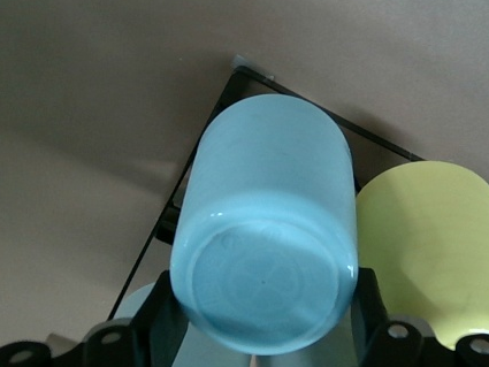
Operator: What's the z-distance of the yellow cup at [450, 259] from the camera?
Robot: 16.5 centimeters
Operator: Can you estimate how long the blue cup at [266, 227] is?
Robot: 9.4 centimeters
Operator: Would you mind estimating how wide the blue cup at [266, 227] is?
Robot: 5.5 centimeters
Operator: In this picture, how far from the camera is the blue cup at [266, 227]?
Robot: 12.5 centimeters
